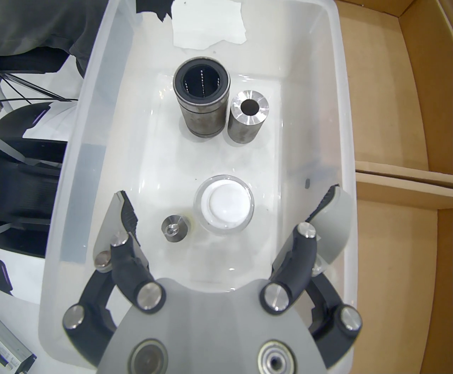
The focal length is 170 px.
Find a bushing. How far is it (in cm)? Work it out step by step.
Location: (247, 120)
Opposite edges: (229, 114), (264, 119)
Span in the image = sqrt((264 - 229)**2 + (119 - 114)**2) = 35 px
True span ~ 3.5 cm
Distance from the camera = focal length * true span / span in the image = 170 * 3.5 / 35 = 17.0 cm
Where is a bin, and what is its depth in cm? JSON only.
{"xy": [341, 116], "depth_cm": 11.8}
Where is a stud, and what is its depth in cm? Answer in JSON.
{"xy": [173, 228], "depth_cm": 15.3}
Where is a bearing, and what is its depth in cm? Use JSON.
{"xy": [202, 100], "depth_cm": 14.7}
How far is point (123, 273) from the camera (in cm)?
6.9
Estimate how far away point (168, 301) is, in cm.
5.6
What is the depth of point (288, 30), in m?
0.164
